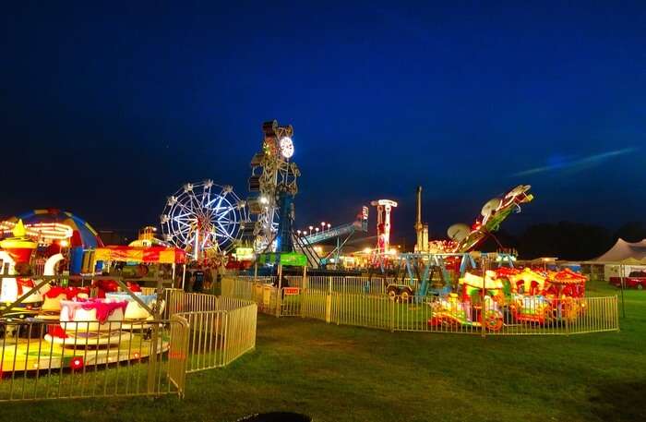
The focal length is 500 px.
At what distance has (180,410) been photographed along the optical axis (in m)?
5.50

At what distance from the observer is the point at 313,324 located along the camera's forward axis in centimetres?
1274

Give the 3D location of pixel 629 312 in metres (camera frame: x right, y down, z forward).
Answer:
(10.59, 3.50, 17.25)

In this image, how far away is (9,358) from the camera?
7422mm

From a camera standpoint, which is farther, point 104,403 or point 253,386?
point 253,386

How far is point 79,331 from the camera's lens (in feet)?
26.2

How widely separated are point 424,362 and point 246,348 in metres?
3.09

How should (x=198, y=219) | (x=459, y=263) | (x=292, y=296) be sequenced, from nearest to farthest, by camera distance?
(x=292, y=296)
(x=459, y=263)
(x=198, y=219)

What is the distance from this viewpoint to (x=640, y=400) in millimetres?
6430

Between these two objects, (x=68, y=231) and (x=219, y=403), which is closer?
(x=219, y=403)

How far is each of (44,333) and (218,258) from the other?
112 feet

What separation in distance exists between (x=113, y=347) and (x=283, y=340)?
3391 mm

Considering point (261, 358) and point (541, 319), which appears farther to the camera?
point (541, 319)

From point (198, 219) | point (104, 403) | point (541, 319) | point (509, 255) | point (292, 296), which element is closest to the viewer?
point (104, 403)

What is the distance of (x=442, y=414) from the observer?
5.68 m

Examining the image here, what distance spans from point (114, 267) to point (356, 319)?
14.9 meters

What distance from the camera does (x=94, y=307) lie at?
8.51m

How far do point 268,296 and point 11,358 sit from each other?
8.40 m

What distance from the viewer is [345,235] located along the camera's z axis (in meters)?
57.9

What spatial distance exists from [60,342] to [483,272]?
9.59 meters

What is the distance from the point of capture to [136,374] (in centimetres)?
714

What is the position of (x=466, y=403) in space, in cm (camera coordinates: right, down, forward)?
(176, 236, 612)

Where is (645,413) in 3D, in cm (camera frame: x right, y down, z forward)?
(378, 237, 586)
